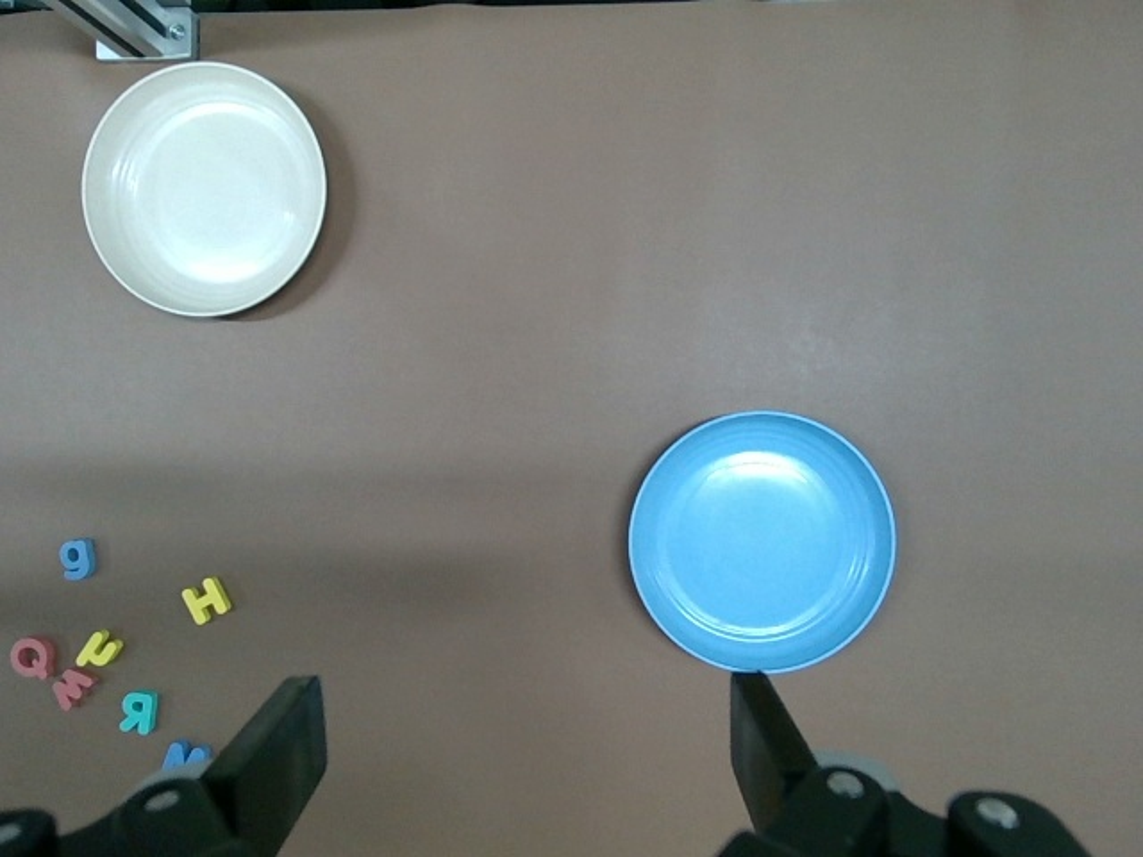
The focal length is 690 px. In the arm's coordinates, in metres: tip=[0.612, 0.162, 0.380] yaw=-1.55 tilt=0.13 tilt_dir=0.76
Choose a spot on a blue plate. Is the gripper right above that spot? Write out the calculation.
Blue plate: at (763, 534)
Where the gripper would land: (601, 498)
Gap right in the image: about 0.124 m
Gap up in the image: about -0.028 m
Image right, in the arm's axes = (cos(yaw), sin(yaw)) = (cos(-1.55), sin(-1.55)) = (0.021, -1.000)
Image up, in the arm's axes = (-sin(yaw), cos(yaw)) = (1.000, 0.021)
Move = gap right * image right + gap up * image up = 0.124 * (0.021, -1.000) + (-0.028) * (1.000, 0.021) = (-0.025, -0.125) m
New position = tip + move = (0.612, 0.162) + (-0.025, -0.125) = (0.587, 0.037) m
Distance to move = sqrt((-0.025)^2 + (-0.125)^2) = 0.127 m
Lined up (within 0.02 m)? 0.127 >= 0.02, so no
